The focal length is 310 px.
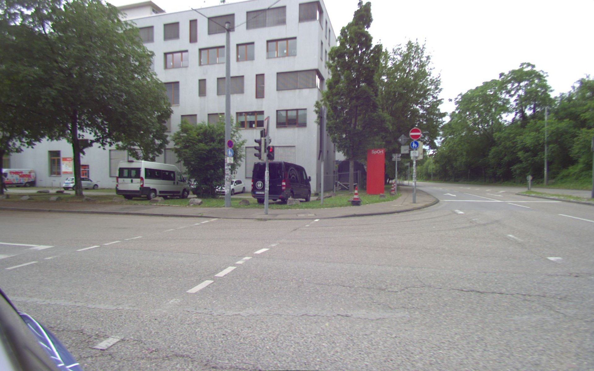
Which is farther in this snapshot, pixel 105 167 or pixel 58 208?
pixel 105 167

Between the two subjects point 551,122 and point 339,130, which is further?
point 551,122

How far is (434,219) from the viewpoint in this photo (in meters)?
11.5

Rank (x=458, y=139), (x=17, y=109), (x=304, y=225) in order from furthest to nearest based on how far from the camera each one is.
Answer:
(x=458, y=139) → (x=17, y=109) → (x=304, y=225)

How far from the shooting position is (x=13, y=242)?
8404 millimetres

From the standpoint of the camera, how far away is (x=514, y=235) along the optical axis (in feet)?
25.9

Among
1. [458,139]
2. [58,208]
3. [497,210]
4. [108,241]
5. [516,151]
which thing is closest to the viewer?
[108,241]

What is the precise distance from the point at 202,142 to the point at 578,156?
41540mm

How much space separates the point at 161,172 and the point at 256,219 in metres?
10.9

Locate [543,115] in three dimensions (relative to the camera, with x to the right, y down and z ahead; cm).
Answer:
(3418, -918, 4210)

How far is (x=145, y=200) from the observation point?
70.8 ft

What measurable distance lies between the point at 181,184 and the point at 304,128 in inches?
576

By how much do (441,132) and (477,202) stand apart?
14.1m

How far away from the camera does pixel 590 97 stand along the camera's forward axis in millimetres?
39504

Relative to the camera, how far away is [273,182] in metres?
16.0

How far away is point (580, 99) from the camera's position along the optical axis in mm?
41179

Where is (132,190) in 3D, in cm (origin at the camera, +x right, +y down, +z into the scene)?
(-987, 36, 1906)

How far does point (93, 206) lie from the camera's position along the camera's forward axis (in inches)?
696

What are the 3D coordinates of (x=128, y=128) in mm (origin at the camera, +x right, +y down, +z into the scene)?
(-10990, -3669, 20726)

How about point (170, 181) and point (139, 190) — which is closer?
point (139, 190)

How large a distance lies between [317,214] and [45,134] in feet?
74.3

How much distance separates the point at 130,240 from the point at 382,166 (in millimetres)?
18888

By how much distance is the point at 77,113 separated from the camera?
18651 mm
